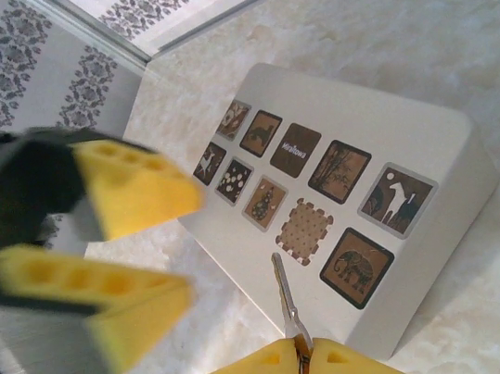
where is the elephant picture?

on the pale box

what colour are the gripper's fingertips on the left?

yellow

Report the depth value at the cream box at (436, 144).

21.5 cm

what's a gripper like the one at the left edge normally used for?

It's used to grasp and hold objects so they can be picked up or moved.

